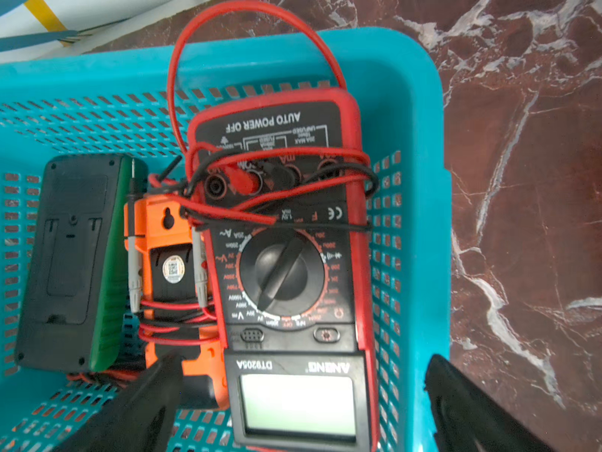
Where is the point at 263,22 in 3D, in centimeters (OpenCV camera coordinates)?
(-3.4, -17.6, 23.3)

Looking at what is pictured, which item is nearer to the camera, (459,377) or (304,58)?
(459,377)

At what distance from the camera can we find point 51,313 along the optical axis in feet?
0.675

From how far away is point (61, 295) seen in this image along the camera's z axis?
20.7cm

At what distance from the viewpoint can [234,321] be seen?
0.139 m

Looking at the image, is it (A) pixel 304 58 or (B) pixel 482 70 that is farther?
(B) pixel 482 70

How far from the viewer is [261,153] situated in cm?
10.9

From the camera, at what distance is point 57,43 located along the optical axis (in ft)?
0.912

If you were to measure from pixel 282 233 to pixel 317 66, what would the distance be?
0.078 m

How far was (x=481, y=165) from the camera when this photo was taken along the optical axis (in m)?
0.208

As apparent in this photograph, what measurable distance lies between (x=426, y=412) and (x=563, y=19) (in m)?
0.285

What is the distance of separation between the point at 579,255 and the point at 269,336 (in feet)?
0.801

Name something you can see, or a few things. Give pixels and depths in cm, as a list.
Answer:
- teal basket (414, 117): 11.6 cm
- red ANENG multimeter (288, 274): 12.9 cm

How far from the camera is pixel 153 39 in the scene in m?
0.250

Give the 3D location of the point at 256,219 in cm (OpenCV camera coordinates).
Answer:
(-1.9, -0.3, 10.9)

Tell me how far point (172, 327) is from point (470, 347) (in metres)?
0.239

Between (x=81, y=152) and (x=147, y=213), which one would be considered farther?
(x=81, y=152)

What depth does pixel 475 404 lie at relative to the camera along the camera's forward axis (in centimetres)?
7.0
